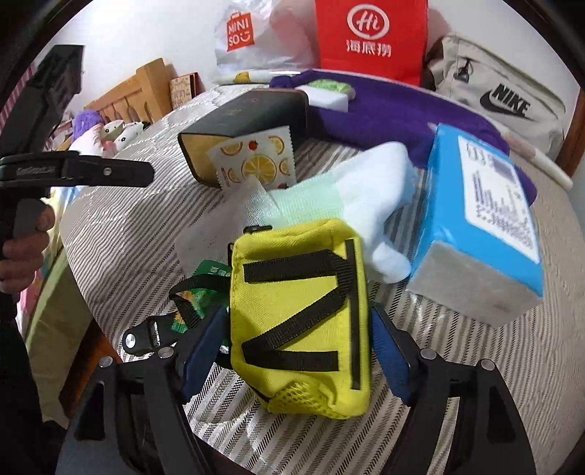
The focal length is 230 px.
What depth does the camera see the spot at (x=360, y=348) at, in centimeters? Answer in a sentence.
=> Along the camera's viewing axis, the spot at (x=360, y=348) is 9.7 centimeters out.
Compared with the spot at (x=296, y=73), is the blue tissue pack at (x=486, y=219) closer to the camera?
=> yes
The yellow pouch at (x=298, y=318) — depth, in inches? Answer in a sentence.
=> Relative to the camera, the yellow pouch at (x=298, y=318) sits at a depth of 4.2 inches.
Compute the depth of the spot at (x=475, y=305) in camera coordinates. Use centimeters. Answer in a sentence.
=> The z-distance from the camera to the spot at (x=475, y=305) is 10.5 centimeters.
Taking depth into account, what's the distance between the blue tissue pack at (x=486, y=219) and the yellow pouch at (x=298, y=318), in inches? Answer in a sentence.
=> The distance from the blue tissue pack at (x=486, y=219) to the yellow pouch at (x=298, y=318) is 4.6 inches.
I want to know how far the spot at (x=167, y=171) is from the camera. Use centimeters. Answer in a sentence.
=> Seen from the camera, the spot at (x=167, y=171) lies at a depth of 23.6 centimeters.
